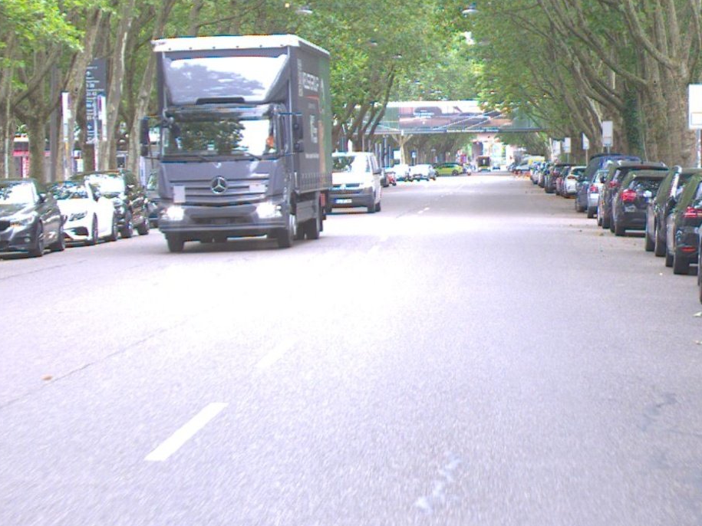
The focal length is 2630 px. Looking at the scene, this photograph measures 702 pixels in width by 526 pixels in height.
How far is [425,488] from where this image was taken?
12207mm

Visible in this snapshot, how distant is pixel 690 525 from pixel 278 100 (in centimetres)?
3657

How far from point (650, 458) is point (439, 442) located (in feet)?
4.19

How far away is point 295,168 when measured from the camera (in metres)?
46.9

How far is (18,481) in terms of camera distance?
1265cm

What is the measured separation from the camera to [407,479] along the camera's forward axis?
1259cm

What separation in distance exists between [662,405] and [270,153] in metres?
30.6

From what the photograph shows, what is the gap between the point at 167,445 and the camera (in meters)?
14.1

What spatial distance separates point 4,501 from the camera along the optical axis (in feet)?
38.7

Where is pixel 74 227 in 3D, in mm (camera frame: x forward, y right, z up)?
(48282, -5032, 655)

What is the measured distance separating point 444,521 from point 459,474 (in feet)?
5.50

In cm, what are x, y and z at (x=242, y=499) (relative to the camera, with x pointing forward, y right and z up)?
(1179, -48, -105)

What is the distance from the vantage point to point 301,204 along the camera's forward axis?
46.9 m

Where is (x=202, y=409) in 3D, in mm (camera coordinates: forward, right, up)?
(16198, -910, -891)

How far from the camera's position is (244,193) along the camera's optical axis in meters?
47.0

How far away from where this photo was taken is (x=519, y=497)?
467 inches
